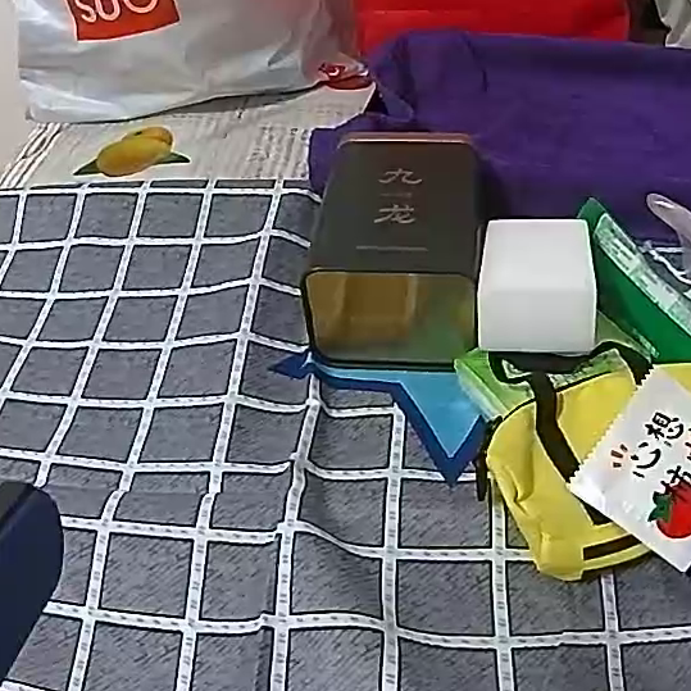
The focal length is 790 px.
Operator: If this photo were printed across a two-page spread, which page would the yellow pouch be on, right or left?
Robot: right
Operator: Is the right half of the image free of the yellow pouch?
Robot: no
